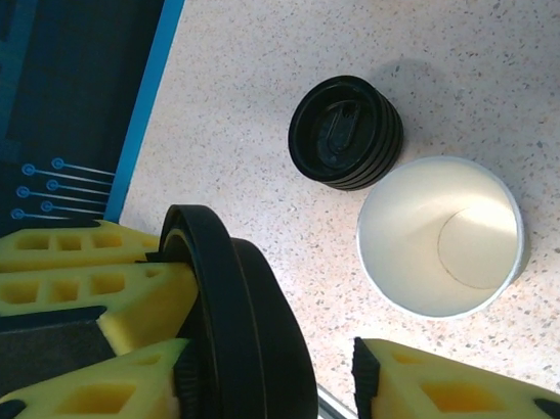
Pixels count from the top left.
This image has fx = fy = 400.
Q1. What depth would a depth sensor at the camera report for the point at column 466, row 342? In millimetres, please. Leave out the unit.
A1. 299

Q2. distance camera the point at column 163, row 122
In millimetres, please. Leave out the unit.
A2. 600

Q3. The point at column 115, row 107 is how far from the camera? In millimetres, please. Leave out the unit.
A3. 663

Q4. What's the 3D distance the point at column 466, row 342 to the point at column 70, row 97? In millimetres, please. Leave out the unit.
A4. 621

Q5. Tell me how far it is between the point at column 218, row 201 and the point at column 163, row 122. In millimetres, please. Leave out the unit.
A5. 189

Q6. Camera-to-point at column 218, row 201 range? In millimetres, please. Leave out the unit.
A6. 497

Q7. Work out how far the point at column 521, row 378 is from the camera's viewpoint. In millimetres, please. Leave out the unit.
A7. 274

